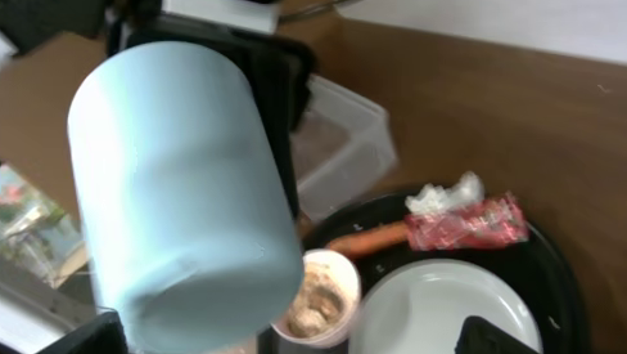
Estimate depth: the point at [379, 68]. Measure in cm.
around 85.9 cm
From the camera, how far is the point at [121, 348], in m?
around 0.090 m
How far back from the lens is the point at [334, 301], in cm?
around 49.8 cm
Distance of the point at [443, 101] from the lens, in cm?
around 71.2 cm
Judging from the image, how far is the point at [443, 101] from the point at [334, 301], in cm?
around 39.7 cm
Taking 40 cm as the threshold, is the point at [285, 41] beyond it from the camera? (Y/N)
N
